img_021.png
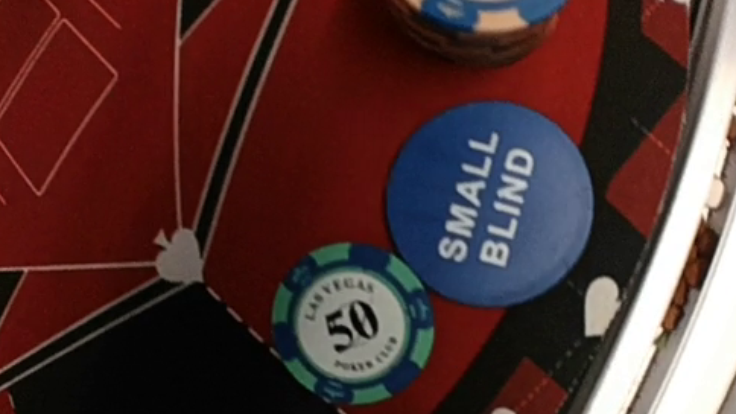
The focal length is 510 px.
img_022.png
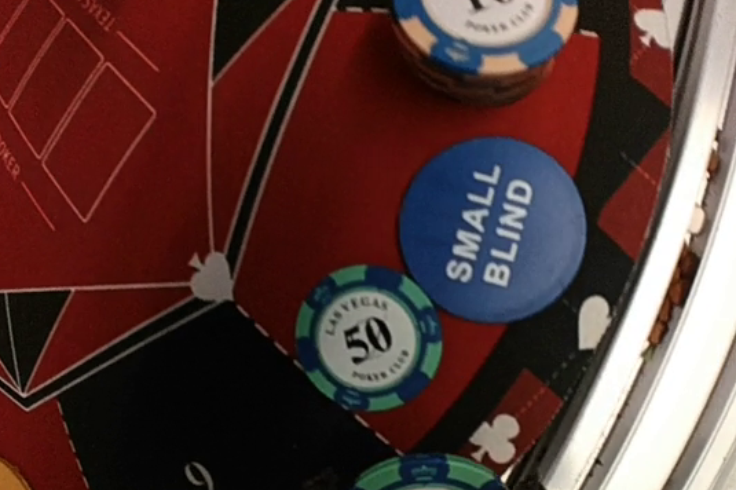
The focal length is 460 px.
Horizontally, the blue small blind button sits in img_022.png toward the right.
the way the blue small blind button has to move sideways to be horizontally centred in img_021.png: left.
